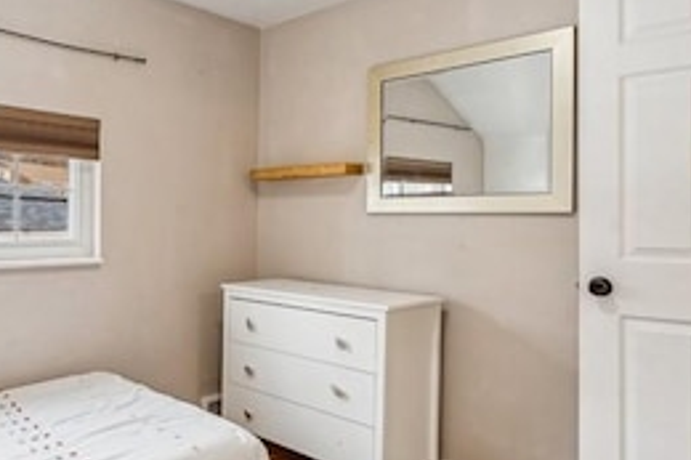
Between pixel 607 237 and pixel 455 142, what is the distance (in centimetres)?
72

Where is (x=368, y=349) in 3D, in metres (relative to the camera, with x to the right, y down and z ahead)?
(0.04, 0.46, 2.43)

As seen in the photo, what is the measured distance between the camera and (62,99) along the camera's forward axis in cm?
230

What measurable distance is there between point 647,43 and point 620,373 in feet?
3.55

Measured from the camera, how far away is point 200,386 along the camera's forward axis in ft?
9.92

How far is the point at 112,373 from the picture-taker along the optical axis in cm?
246

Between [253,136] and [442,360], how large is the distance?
150 centimetres

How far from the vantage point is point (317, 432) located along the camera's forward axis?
258 cm

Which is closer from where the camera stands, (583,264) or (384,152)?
(583,264)

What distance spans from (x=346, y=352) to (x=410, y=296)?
1.46 ft

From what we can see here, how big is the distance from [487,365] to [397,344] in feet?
1.46

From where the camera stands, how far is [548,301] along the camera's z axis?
259cm

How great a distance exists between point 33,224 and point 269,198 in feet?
4.49

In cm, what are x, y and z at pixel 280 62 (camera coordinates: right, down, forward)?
(-40, -93, 329)

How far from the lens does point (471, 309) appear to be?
2.74 metres

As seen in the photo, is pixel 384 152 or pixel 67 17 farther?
pixel 384 152

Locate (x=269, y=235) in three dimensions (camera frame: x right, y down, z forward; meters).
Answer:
(-0.47, 0.03, 3.34)

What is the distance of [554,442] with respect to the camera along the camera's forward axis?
2.60 m

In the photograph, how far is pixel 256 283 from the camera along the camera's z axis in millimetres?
3064

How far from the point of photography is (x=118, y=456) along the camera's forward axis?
5.33 ft
